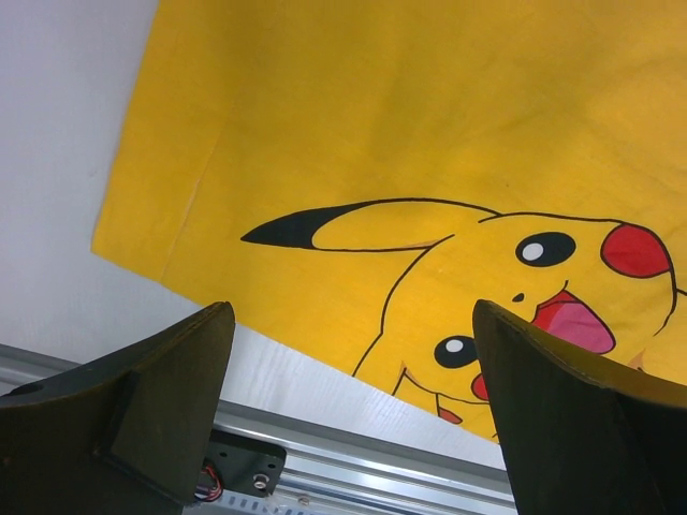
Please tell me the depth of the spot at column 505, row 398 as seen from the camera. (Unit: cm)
11.8 centimetres.

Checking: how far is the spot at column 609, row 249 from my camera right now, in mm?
216 millimetres.

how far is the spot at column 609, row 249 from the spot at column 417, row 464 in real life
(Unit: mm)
233 millimetres.

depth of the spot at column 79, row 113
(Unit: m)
0.197 metres.

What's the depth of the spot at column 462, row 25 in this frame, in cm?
16.5 centimetres.

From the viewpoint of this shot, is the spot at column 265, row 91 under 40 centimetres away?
Yes.

